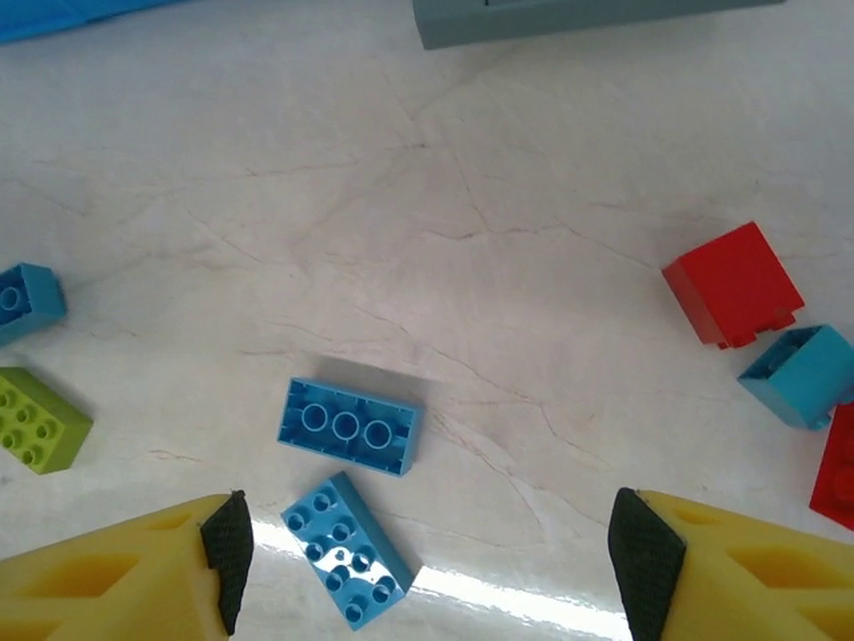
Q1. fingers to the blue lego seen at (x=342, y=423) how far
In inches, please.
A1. approximately 6.3 inches

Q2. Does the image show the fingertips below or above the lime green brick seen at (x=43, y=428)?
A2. below

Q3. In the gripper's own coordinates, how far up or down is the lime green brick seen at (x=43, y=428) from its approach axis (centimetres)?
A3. 10.5 centimetres down

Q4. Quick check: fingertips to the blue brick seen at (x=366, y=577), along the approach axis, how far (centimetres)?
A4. approximately 9.5 centimetres

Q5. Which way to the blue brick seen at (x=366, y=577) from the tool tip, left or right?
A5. left

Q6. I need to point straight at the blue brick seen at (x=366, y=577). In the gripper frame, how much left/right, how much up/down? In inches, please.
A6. 1.1 inches to the left / 5.4 inches down

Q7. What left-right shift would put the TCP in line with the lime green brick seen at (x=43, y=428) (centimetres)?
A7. 20.9 centimetres to the left

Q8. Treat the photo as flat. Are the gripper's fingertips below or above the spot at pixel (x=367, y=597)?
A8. above

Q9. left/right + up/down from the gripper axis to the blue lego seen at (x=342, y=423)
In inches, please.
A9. 1.5 inches to the left / 3.1 inches down

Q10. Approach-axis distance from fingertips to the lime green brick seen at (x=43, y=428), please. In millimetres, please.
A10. approximately 160 millimetres

